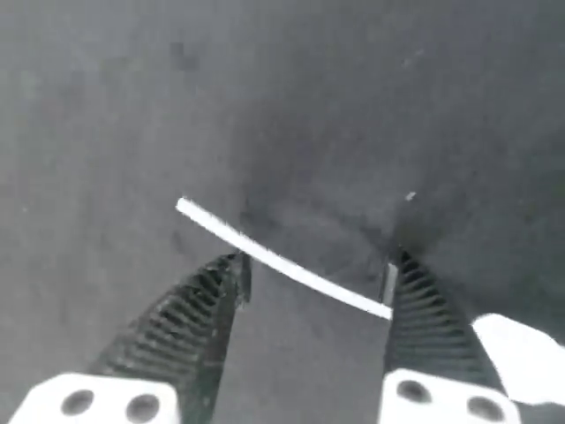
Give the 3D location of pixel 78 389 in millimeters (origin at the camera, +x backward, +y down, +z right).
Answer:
(-76, 34, -41)

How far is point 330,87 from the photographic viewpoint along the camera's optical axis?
11.4 cm

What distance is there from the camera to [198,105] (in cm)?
12.0

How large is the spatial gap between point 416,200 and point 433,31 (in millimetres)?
49

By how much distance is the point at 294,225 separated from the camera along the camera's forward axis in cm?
13.4

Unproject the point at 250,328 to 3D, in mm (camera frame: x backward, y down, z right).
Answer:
(-151, 44, -15)

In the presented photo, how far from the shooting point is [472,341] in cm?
9.1

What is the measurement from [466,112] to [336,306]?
0.255 ft

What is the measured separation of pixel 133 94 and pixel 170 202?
0.036 meters

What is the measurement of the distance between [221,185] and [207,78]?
0.033 meters

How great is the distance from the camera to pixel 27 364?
0.548ft

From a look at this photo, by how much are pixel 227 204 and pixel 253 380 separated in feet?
0.250

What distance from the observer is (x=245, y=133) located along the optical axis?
0.122 m

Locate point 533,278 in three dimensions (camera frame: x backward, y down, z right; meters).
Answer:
(-0.134, 0.022, 0.082)

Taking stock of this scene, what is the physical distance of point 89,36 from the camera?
0.381 feet

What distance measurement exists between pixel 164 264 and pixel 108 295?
0.090ft

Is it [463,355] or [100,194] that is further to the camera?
[100,194]

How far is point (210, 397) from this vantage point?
0.099m

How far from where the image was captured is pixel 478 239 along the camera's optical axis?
0.130m
